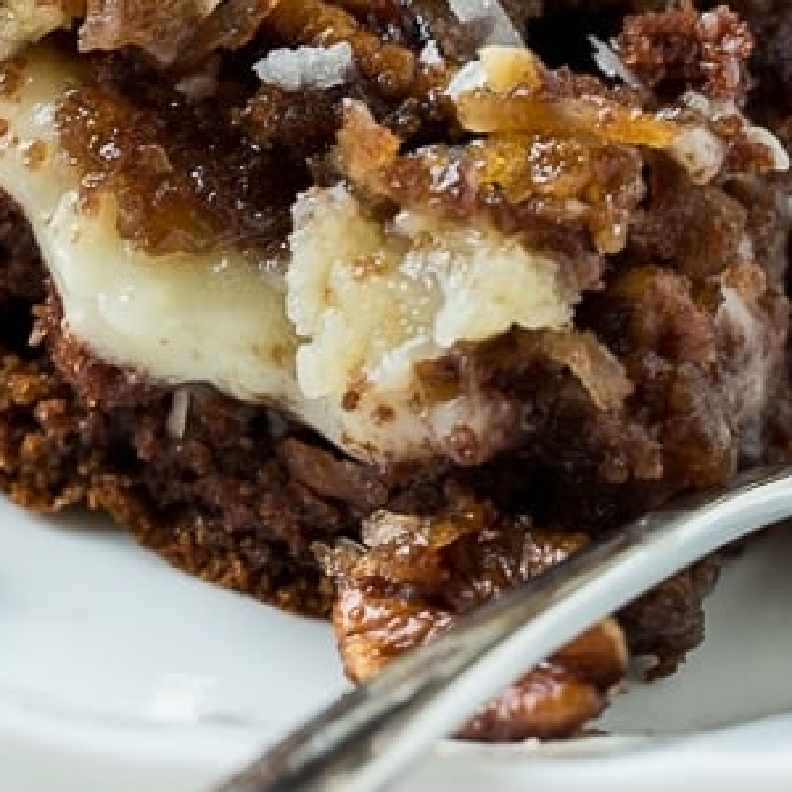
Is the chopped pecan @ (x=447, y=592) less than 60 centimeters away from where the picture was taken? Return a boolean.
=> True
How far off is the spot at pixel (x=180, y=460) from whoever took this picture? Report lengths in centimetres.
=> Around 42.7 centimeters.
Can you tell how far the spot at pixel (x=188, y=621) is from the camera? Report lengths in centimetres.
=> Around 42.0 centimeters.
